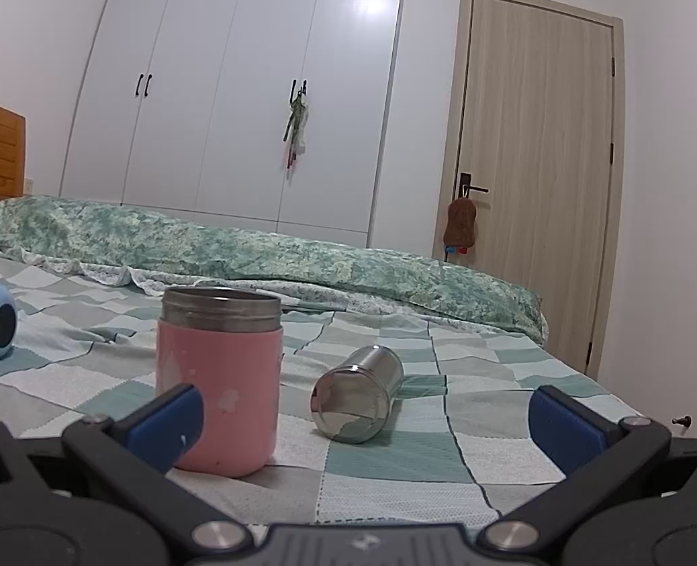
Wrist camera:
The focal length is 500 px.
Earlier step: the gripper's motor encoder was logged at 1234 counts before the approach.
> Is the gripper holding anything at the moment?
No, it looks empty.
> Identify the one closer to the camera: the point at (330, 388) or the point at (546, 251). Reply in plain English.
The point at (330, 388), by the look of it.
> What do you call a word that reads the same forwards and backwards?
A palindrome.
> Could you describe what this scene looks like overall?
The view is across a bed with a green, grey and white checked cover, where a pink container with a metal rim stands near a shiny metal cylinder lying on its side. A green patterned quilt is bunched up along the far side of the bed. Behind it are tall white cupboards and a light wood door with a dark handle.
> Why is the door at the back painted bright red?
The door isn't red; it's a light wood colour.
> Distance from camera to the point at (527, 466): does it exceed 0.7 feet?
yep
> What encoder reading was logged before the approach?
The encoder was logged at 1234 counts.
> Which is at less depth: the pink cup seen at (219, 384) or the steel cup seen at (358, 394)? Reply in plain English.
The pink cup is the nearer one.
